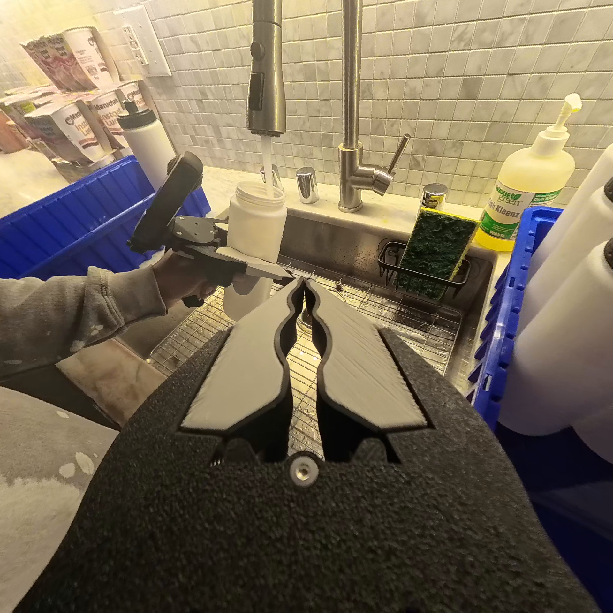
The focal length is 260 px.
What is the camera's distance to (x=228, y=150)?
0.720m

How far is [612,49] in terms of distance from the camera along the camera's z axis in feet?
0.994

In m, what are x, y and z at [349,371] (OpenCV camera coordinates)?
(0.013, 0.020, 0.079)

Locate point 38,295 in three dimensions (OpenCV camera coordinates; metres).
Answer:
(-0.280, -0.012, 0.269)

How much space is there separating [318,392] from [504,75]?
0.527 metres

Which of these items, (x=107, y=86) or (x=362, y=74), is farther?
(x=107, y=86)

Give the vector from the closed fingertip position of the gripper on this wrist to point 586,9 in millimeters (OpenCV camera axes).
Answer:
(320, -325, 141)

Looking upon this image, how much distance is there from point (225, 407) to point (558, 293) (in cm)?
23.4

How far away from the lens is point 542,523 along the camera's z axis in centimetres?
21.9

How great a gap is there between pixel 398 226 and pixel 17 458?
560mm

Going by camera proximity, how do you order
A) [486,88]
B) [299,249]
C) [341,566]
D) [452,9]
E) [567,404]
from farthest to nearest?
[299,249], [486,88], [452,9], [567,404], [341,566]

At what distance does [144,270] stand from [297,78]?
47.4 centimetres

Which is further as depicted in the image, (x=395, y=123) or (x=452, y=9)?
(x=395, y=123)

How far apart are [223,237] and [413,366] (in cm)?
34.5

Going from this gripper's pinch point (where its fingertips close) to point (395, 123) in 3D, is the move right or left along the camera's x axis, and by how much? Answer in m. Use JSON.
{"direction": "right", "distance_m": 0.162}

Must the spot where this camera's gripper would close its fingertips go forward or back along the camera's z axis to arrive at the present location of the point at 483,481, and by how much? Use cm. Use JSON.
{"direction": "back", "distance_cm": 9.9}

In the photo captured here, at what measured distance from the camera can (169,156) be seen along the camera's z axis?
1.697 feet

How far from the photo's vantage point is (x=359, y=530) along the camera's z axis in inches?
1.73

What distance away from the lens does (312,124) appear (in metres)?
0.550

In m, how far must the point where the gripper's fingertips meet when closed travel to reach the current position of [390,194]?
0.507

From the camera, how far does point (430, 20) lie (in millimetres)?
359

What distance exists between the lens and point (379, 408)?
0.224ft

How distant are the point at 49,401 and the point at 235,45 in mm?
708

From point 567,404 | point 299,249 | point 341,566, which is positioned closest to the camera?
point 341,566

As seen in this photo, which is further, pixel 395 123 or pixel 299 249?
pixel 299 249

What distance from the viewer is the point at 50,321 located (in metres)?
0.273

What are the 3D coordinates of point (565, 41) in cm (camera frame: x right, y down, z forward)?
(31.9, -32.5, 31.6)
